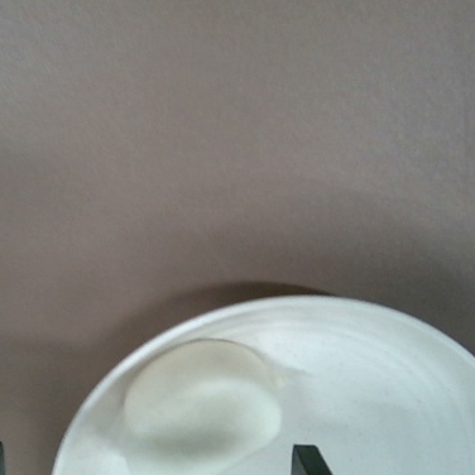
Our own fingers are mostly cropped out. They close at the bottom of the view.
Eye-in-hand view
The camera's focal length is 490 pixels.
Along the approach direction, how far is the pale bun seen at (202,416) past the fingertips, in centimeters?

3.4 centimeters

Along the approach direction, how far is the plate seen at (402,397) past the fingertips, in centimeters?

4.4 centimeters

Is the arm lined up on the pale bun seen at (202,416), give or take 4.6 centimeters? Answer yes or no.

Yes

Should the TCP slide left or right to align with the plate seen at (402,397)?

Right

